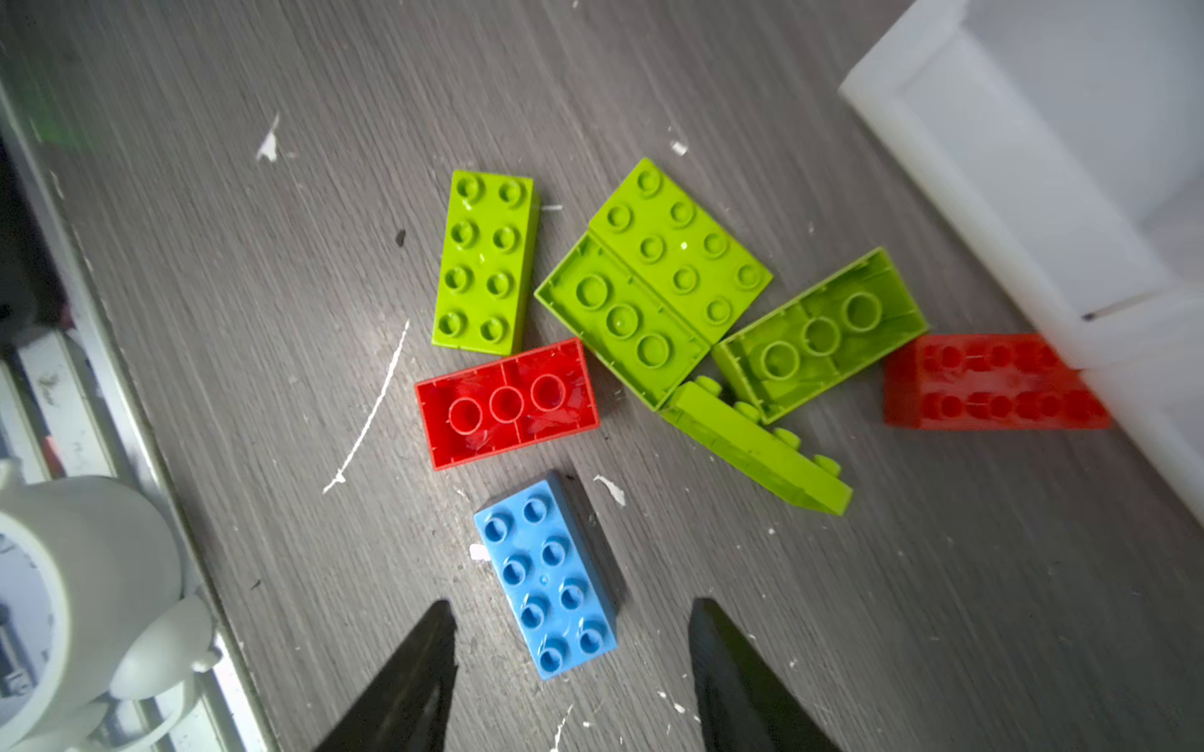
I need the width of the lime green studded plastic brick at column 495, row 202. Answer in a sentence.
A gripper closing on the lime green studded plastic brick at column 495, row 202 needs an opening of about 34 mm.

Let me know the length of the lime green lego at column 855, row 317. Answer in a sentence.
The actual length of the lime green lego at column 855, row 317 is close to 67 mm.

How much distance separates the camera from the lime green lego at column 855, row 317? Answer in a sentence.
The lime green lego at column 855, row 317 appears at a camera distance of 153 mm.

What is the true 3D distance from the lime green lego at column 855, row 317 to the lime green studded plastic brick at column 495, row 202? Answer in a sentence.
Measured point to point, the lime green lego at column 855, row 317 and the lime green studded plastic brick at column 495, row 202 are 138 mm apart.

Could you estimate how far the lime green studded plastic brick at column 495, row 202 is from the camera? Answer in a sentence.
From the lens, the lime green studded plastic brick at column 495, row 202 is about 159 mm away.

